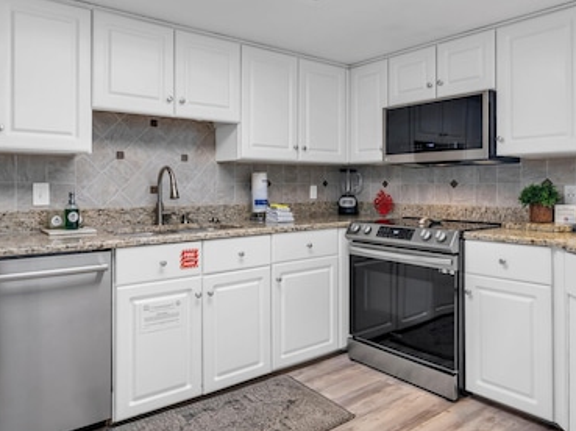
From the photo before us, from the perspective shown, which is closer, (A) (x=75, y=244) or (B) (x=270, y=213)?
(A) (x=75, y=244)

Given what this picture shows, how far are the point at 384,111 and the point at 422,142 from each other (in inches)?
17.3

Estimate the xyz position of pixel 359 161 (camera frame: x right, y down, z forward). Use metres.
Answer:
(0.56, -0.43, 3.62)

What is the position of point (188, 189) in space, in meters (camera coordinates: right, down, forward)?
(-0.67, -0.18, 3.15)

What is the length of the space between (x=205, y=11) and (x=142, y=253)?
52.5 inches

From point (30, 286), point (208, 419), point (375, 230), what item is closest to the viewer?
point (30, 286)

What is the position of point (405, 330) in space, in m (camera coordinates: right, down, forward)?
(0.71, 0.68, 2.89)

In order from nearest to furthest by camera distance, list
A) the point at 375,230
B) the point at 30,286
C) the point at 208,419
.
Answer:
the point at 30,286 → the point at 208,419 → the point at 375,230

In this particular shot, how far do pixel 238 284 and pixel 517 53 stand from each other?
2065 mm

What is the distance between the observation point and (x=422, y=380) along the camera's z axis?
2.80 metres

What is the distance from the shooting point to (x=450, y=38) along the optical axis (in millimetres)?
2893

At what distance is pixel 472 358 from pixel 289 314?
1069mm

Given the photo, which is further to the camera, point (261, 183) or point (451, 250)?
point (261, 183)

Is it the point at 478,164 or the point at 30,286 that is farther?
the point at 478,164

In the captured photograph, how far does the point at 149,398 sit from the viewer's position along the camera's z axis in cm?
245

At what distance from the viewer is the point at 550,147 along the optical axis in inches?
98.0

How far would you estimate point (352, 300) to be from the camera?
10.7 ft

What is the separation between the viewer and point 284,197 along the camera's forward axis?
3676 millimetres

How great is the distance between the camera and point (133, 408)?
7.88 feet

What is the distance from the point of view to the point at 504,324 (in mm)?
2460

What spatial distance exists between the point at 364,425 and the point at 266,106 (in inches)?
78.4

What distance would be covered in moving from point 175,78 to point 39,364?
1624 millimetres

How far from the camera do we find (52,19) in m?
2.29
